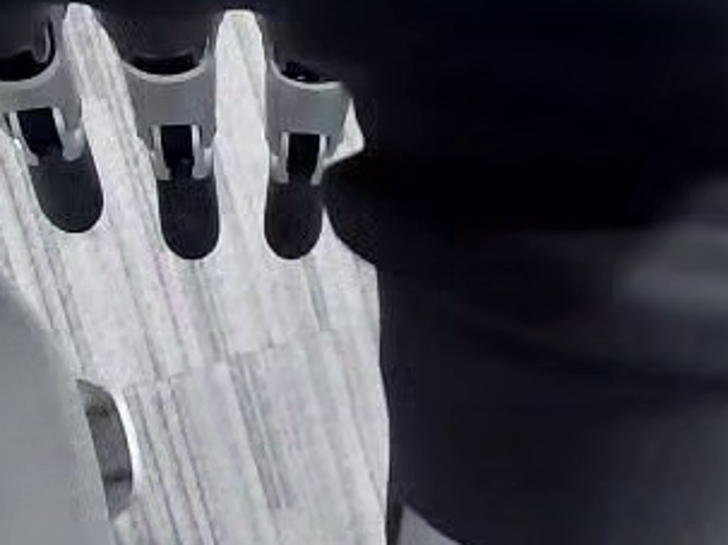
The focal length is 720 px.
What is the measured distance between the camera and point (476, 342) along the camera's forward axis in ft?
0.189

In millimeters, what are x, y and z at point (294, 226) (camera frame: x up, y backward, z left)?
(10, -159, 16)

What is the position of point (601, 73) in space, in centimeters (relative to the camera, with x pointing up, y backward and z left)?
(1.2, -4.9, -1.5)

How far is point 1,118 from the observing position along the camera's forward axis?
0.135 meters

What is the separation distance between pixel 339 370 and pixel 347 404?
2.7cm

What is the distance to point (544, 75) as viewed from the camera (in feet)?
0.164

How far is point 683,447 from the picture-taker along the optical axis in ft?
0.174

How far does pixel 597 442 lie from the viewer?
0.055 m

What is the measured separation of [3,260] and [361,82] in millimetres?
478

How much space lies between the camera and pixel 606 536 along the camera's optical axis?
60 millimetres

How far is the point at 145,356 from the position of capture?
0.500 meters

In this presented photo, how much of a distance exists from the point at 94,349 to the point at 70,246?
73 mm

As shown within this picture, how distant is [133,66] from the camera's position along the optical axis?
5.31 inches

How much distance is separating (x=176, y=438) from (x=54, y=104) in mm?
400

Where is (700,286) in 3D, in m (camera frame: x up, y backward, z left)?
(-0.001, -0.052, -0.023)

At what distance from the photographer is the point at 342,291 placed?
1.904 feet

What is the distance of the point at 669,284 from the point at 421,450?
0.027 metres

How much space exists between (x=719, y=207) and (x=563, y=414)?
0.018 meters
